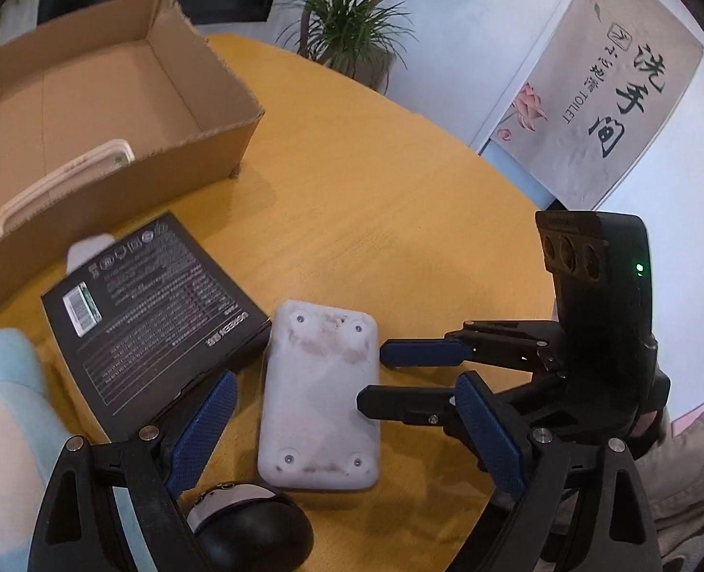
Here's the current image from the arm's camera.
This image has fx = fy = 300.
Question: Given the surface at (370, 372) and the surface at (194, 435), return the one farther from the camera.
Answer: the surface at (370, 372)

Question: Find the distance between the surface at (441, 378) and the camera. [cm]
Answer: 22.6 cm

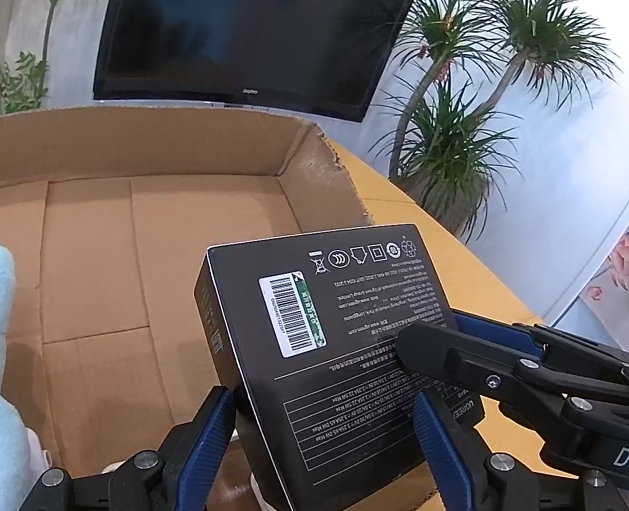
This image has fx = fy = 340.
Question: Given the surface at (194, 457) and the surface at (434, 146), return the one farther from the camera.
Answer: the surface at (434, 146)

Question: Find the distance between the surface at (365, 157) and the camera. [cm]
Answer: 179.6 cm

